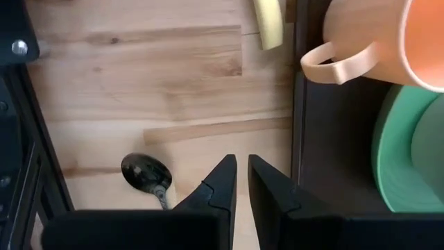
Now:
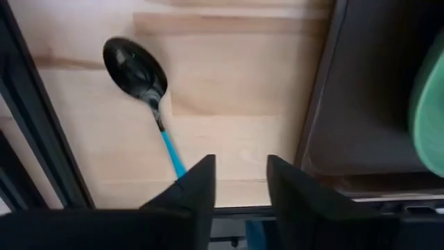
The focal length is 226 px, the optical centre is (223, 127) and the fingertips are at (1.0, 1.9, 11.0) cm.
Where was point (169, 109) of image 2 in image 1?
[173, 196]
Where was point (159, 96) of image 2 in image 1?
[165, 188]
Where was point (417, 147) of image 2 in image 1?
[382, 193]
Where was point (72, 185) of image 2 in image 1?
out of view
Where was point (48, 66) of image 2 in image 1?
[73, 175]
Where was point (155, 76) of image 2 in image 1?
[164, 177]
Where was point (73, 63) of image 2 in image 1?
[94, 170]
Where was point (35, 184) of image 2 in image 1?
out of view
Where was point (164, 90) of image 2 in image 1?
[170, 183]
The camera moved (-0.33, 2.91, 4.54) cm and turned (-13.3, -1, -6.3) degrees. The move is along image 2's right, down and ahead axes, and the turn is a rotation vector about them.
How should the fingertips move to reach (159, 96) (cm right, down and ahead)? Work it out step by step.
Match in image 1: (165, 188)
Lens distortion: small
Corrected for the turn = (165, 188) rotated by (13.3, 1, 6.3) degrees = (168, 128)
Disparity in y = 128 − 96 = 32 px
Pixels from centre = 128 − 127 = 1 px
Depth = (focal length × move down − pixels from centre × move ahead) ÷ disparity = (226 × 2.91 − 1 × 4.54) ÷ 32 = (657.66 − 4.54) ÷ 32 = 653.12 ÷ 32 = 20.4 cm
Right of the camera = (x − centre x) × depth ÷ focal length = (159 − 223) × 20.4 ÷ 226 = -5.8 cm
Down from the camera = (y − centre y) × depth ÷ focal length = (96 − 127) × 20.4 ÷ 226 = -2.8 cm
Offset = (right, down, depth) − fingertips = (-5.8, -2.8, 20.4) − (1.0, 1.9, 11.0) = (-6.8, -4.7, 9.4) cm
Between the fingers? no
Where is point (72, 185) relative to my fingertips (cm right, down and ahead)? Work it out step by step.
Match in image 1: out of view, so can't triangulate
Depth by eye ≈ 24.6 cm
Right of the camera ≈ -16.7 cm
Down from the camera ≈ 6.5 cm
Offset = (right, down, depth) − fingertips = (-16.7, 6.5, 24.6) − (1.0, 1.9, 11.0) = (-17.7, 4.6, 13.6) cm
Between the fingers? no
